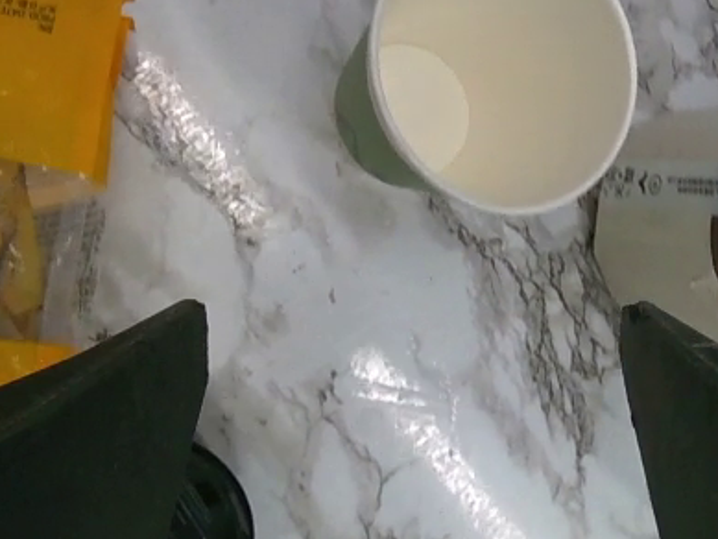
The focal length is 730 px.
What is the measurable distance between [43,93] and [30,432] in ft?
0.517

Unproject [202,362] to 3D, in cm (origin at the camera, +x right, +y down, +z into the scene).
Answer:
(-3.2, 1.9, 15.3)

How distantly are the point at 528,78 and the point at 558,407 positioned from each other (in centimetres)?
16.2

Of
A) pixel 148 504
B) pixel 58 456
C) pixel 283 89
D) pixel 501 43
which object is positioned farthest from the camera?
pixel 283 89

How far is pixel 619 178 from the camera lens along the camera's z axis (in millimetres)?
313

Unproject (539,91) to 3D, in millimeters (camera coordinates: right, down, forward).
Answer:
(67, -66, 261)

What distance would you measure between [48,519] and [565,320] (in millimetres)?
282

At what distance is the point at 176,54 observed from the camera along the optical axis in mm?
291

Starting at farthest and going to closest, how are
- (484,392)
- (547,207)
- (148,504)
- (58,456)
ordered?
(484,392), (547,207), (148,504), (58,456)

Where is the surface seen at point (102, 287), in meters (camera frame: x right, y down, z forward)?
(-0.098, 0.006, 0.292)

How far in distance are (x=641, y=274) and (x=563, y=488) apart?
0.377 feet

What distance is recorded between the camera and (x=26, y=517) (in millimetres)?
91

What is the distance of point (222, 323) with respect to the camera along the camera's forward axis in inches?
11.92

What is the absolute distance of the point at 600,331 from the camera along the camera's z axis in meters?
0.347

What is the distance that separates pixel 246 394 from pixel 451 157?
134 mm

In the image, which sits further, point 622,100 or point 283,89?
point 283,89

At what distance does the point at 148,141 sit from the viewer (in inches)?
11.46

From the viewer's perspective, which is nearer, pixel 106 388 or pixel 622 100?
pixel 106 388

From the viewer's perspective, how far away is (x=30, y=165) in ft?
0.717

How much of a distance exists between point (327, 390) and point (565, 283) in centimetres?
12.3

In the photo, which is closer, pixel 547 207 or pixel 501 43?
pixel 547 207

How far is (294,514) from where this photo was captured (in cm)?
31.5

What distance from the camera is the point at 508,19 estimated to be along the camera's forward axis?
25.6 centimetres
